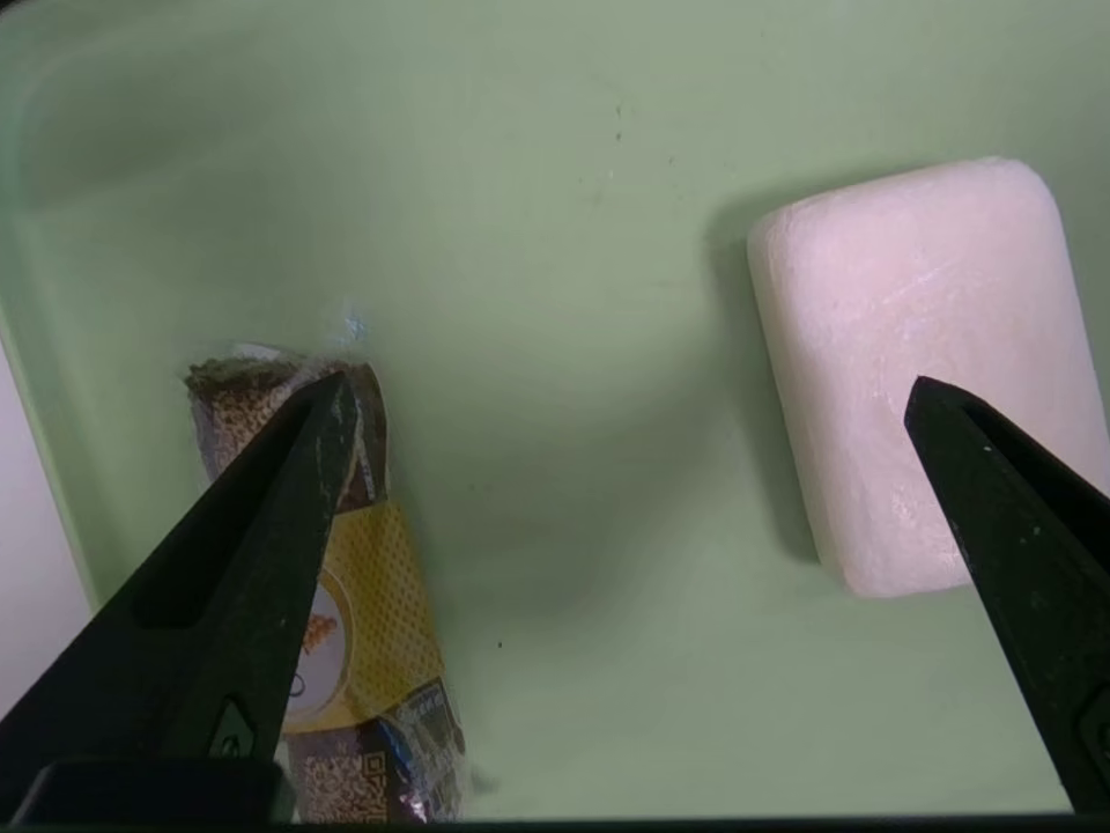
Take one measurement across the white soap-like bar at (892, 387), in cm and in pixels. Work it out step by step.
Real size ≈ 6.2 cm
Edges: (786, 413), (1087, 342)
Size in the image = √((1087 - 786)² + (413 - 342)²) = 309 px
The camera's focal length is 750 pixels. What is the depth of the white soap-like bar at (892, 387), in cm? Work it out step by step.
Depth = focal length × real size / size in the image = 750 × 6.2 / 309 = 15.0 cm
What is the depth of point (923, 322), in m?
0.15
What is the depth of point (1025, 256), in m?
0.15
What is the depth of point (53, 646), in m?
0.19
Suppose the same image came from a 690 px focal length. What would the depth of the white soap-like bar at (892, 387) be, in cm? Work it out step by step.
Depth = focal length × real size / size in the image = 690 × 6.2 / 309 = 13.8 cm
